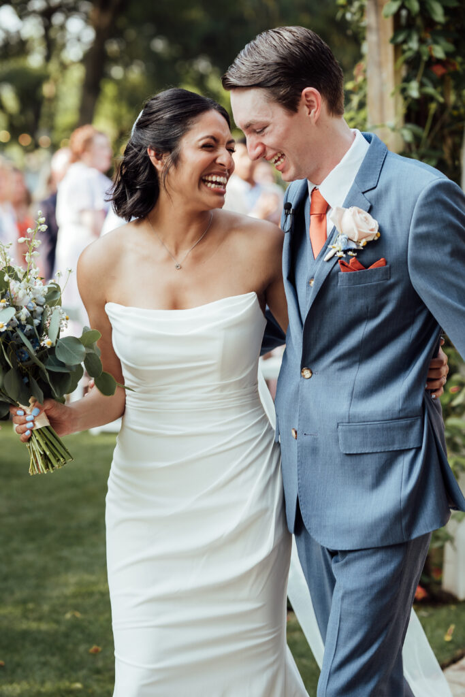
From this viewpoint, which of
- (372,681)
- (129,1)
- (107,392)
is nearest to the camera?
(372,681)

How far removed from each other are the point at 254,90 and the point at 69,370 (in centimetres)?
100

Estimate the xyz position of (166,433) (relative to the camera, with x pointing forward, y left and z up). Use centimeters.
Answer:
(281, 22, -29)

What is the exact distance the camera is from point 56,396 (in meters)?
2.62

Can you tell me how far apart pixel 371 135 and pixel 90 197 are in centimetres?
577

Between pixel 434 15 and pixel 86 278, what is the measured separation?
6.90 feet

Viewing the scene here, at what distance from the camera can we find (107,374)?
2.71 meters

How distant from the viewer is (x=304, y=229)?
2.56m

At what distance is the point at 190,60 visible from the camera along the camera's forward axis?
17984mm

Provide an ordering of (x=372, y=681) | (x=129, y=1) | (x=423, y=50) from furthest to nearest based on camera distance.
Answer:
(x=129, y=1)
(x=423, y=50)
(x=372, y=681)

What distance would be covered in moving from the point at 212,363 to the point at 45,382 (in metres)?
0.55

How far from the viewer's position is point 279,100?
235 cm

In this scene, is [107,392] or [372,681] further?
[107,392]

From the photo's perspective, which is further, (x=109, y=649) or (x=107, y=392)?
(x=109, y=649)

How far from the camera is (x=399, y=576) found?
90.4 inches

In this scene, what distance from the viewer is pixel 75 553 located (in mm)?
5473

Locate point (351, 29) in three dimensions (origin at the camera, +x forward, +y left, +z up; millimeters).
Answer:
(4598, -655, 1754)

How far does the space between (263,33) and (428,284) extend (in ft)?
2.97

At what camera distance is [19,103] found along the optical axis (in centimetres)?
2231

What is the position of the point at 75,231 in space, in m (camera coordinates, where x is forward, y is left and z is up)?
(8.05, 1.51, 1.13)

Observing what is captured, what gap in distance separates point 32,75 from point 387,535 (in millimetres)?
19000

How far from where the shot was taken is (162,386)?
2846 mm

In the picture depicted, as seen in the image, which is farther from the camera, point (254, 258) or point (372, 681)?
point (254, 258)
